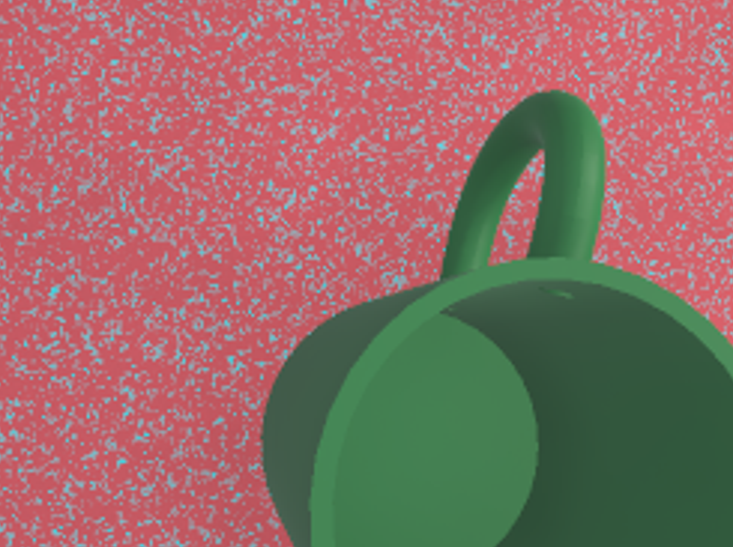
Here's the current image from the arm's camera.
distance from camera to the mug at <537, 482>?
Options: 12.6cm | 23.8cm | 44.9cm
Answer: 23.8cm
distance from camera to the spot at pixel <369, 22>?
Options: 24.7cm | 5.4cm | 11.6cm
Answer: 24.7cm
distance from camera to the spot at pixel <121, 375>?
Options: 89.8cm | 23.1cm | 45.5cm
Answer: 23.1cm
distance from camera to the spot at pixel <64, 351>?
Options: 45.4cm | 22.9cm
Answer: 22.9cm
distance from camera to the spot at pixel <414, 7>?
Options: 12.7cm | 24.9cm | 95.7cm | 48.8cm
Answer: 24.9cm
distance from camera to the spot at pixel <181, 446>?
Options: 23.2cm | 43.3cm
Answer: 23.2cm
